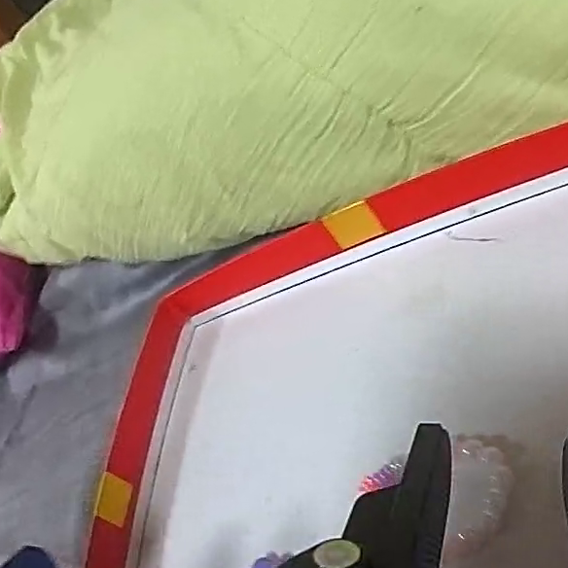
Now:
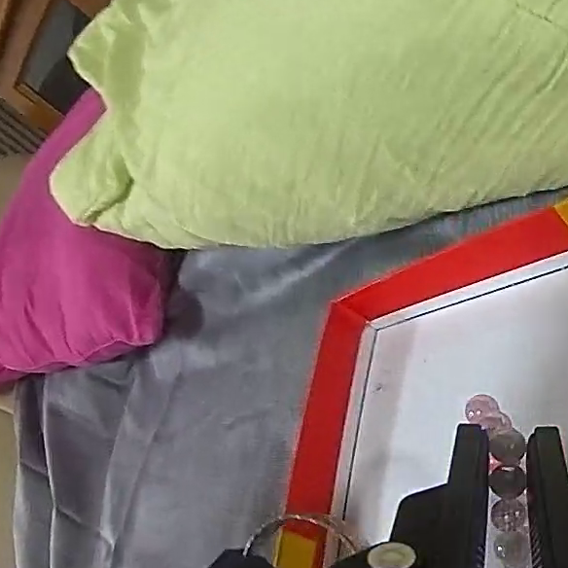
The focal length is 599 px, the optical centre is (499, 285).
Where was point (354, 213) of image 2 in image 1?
[185, 230]
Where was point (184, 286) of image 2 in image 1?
[44, 305]
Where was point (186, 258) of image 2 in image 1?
[49, 275]
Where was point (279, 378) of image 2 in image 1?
[117, 377]
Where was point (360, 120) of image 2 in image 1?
[193, 152]
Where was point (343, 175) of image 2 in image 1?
[178, 198]
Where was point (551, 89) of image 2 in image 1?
[329, 133]
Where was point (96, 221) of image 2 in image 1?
out of view
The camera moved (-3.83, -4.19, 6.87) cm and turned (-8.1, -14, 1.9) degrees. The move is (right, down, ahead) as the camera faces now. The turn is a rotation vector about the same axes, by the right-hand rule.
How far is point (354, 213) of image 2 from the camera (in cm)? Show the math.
Match in image 1: (185, 230)
Lens distortion: too large to triangulate
Depth ≈ 29.9 cm
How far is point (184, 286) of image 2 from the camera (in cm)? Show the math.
Match in image 1: (44, 305)
Lens distortion: too large to triangulate
Depth ≈ 50.0 cm
